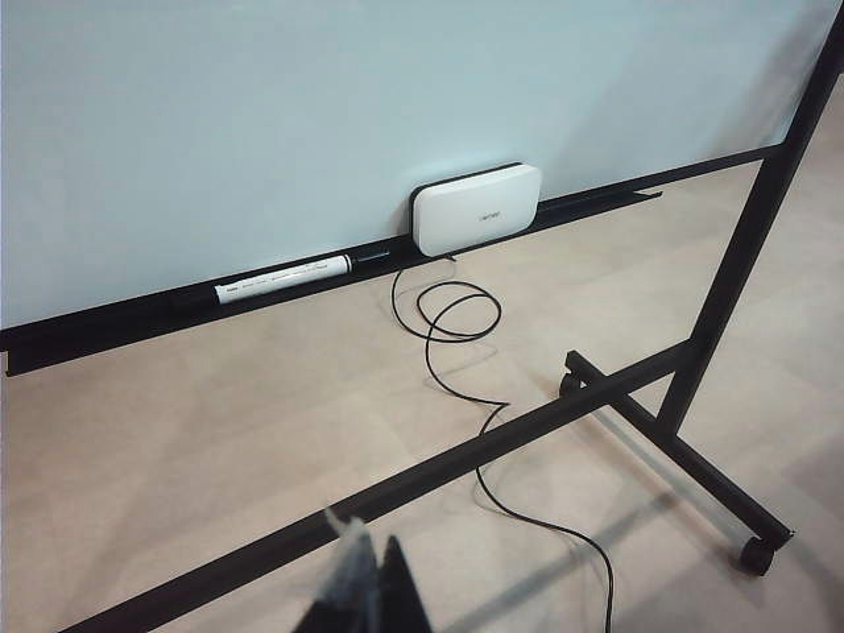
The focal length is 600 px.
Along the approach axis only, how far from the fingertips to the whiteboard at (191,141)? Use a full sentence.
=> In the pointing direction, the distance still to close between the jaws and the whiteboard is 33.3 cm.
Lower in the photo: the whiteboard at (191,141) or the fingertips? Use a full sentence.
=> The fingertips are lower in the photo.
